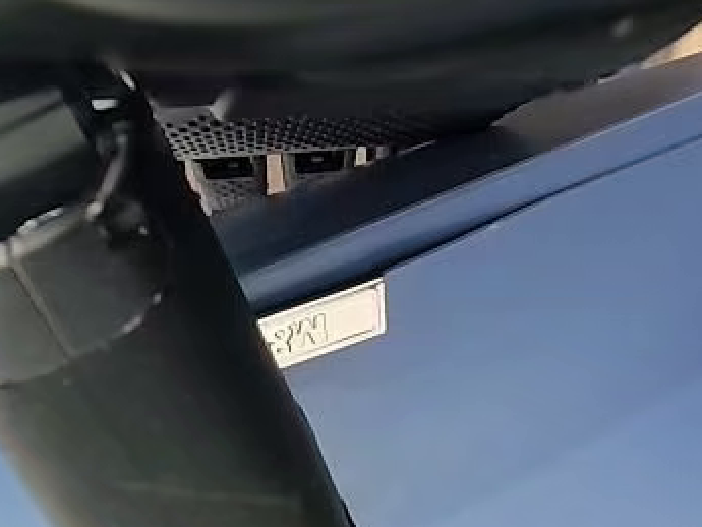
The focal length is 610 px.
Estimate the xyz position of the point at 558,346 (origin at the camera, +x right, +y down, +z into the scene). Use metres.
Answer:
(0.034, 0.014, 0.112)

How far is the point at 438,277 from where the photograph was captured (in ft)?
0.325

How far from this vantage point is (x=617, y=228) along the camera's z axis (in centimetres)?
10.8

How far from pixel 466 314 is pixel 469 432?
0.079 ft

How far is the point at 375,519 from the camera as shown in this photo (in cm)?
11.5

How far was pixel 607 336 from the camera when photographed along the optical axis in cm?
11.5

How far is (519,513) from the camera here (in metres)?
0.124

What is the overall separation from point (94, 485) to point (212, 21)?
4.4 centimetres

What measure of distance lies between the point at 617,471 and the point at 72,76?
12.1 cm

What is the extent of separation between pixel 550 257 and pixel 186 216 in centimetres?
6.7

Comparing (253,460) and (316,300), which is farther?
(316,300)

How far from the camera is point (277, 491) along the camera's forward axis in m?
0.062

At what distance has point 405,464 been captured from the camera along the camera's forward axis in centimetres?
11.2

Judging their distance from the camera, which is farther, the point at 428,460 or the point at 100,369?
the point at 428,460

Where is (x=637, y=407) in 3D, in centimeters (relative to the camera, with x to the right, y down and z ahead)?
(5.2, 2.7, 12.3)

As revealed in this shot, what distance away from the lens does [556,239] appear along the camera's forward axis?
0.343 ft

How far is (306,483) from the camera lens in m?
0.065

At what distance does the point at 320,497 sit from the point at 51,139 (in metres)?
0.046

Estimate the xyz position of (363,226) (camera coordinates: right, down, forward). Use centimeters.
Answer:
(0.1, -0.5, 9.4)

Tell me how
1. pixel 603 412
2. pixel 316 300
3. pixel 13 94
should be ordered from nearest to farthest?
1. pixel 13 94
2. pixel 316 300
3. pixel 603 412

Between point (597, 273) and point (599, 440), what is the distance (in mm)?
35

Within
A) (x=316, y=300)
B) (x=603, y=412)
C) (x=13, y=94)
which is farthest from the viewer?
(x=603, y=412)

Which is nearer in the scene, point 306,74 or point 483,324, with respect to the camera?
point 306,74
